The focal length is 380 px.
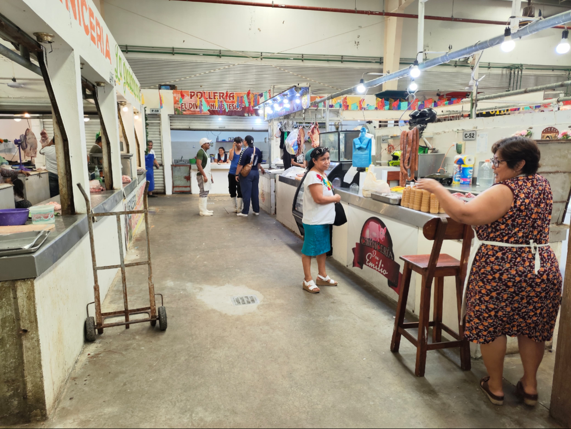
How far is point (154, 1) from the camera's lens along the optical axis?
12.5 m

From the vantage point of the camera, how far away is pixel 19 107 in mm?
7449

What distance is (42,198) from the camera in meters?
7.40

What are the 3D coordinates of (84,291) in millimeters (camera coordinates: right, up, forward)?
(-1650, -631, 3139)

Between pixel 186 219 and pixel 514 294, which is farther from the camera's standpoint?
pixel 186 219

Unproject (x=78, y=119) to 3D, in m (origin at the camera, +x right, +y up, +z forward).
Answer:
(-1.71, 0.78, 3.16)

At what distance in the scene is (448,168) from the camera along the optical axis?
5.45m

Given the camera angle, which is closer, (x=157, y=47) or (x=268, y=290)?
(x=268, y=290)

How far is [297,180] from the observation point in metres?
6.88

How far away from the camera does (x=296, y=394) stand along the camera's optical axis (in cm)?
245

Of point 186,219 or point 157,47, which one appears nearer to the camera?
point 186,219

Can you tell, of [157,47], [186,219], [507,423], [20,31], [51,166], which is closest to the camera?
[507,423]

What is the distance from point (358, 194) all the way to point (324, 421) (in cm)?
301

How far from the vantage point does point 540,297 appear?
221 cm

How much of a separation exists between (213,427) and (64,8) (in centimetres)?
323

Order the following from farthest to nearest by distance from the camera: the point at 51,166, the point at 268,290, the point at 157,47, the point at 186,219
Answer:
the point at 157,47 → the point at 186,219 → the point at 51,166 → the point at 268,290

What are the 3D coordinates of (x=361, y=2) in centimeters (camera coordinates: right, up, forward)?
(268, 748, 1353)

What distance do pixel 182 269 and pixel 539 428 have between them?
13.2 ft

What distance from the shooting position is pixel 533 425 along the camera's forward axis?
2.17 metres

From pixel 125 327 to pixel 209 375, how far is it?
1150 mm

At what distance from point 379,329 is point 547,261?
155cm

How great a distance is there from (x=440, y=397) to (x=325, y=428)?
801 mm

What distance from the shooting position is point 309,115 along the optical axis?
898 cm
